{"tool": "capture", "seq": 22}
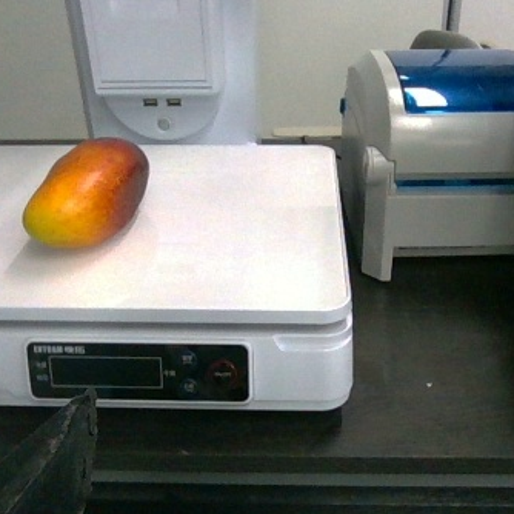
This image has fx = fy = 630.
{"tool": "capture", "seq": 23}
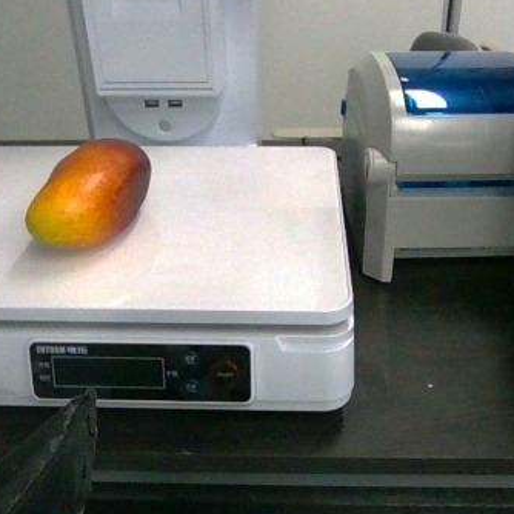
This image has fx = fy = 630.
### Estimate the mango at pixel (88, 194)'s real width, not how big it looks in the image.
Around 2.4in.

